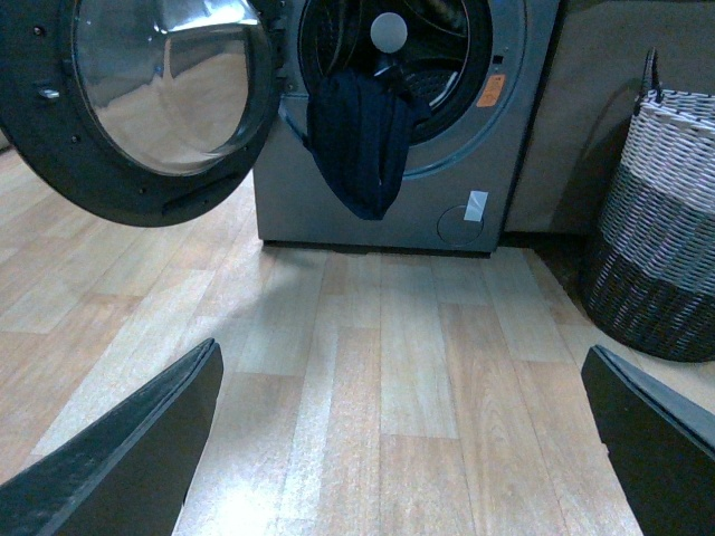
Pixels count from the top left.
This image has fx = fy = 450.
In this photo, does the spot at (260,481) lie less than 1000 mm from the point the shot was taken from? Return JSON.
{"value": true}
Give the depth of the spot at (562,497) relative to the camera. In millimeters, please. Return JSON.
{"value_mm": 632}
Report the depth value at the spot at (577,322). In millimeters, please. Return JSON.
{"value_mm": 994}
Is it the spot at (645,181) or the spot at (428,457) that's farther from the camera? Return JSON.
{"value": "spot at (645,181)"}
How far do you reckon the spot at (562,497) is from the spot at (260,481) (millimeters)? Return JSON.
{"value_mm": 430}
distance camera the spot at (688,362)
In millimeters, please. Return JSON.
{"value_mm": 901}
